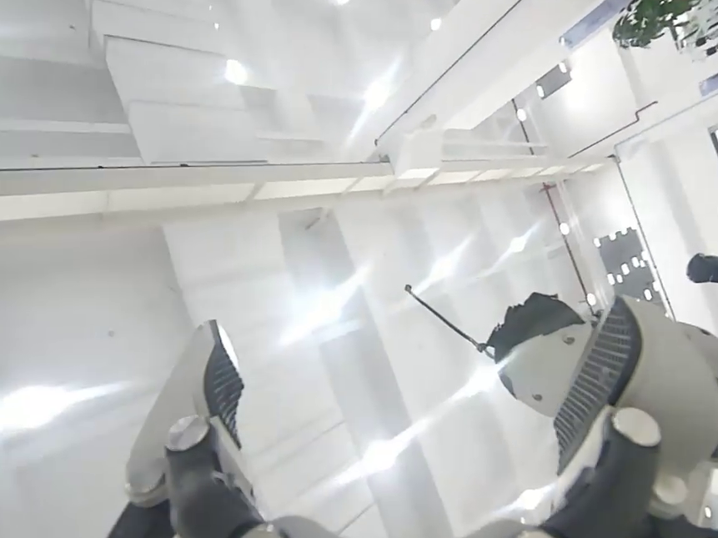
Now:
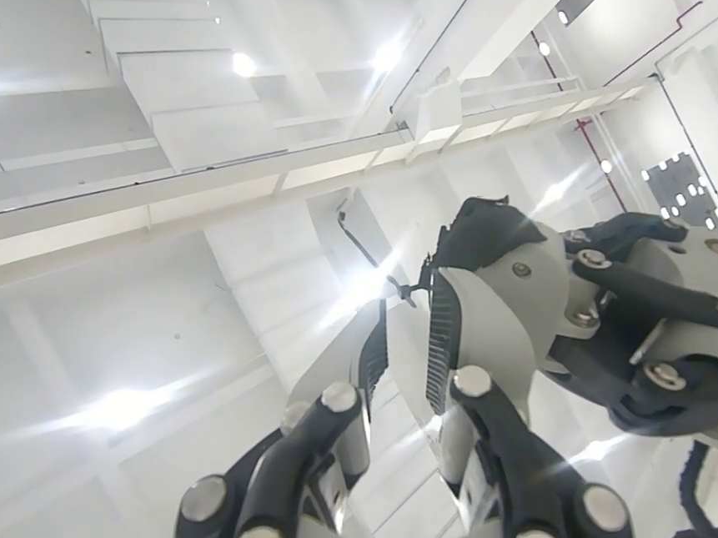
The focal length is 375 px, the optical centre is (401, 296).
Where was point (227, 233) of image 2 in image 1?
[187, 233]
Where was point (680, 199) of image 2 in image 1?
[625, 269]
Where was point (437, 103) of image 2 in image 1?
[420, 145]
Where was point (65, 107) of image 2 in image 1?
[33, 76]
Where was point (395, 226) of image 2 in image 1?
[362, 252]
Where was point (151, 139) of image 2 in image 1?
[123, 125]
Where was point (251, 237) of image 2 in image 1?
[214, 241]
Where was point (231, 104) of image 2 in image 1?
[216, 107]
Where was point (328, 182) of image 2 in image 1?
[303, 199]
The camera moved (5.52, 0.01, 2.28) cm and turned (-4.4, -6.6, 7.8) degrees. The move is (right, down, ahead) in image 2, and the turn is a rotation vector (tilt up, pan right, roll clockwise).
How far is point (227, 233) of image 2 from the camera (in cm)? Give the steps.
Match in image 1: (187, 233)
Lens distortion: small
With the camera's turn undone = (187, 233) rotated by (4.4, 6.6, -7.8) degrees = (231, 233)
Shift in x = 231 − 227 = 4 px, too small to triangulate
Estimated depth ≈ 544.8 cm
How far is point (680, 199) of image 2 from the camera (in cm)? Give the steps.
Match in image 1: (625, 269)
Lens distortion: small
With the camera's turn undone = (625, 269) rotated by (4.4, 6.6, -7.8) degrees = (683, 200)
Shift in x = 683 − 680 = 3 px, too small to triangulate
Estimated depth ≈ 737.4 cm
